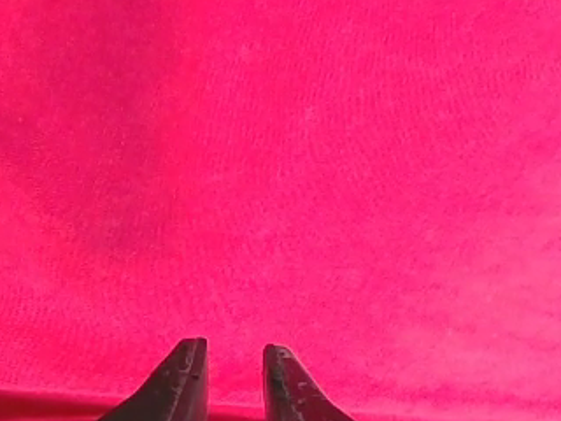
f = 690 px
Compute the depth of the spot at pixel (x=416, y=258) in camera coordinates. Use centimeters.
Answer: 19.3 centimeters.
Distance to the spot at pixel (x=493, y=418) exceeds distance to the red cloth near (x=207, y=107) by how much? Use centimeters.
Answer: 7.4 centimeters.
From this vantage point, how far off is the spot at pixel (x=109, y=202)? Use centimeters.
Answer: 15.8 centimeters.
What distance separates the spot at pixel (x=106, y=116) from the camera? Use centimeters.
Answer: 15.0 centimeters.
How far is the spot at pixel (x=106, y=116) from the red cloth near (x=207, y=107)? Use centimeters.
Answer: 2.3 centimeters.
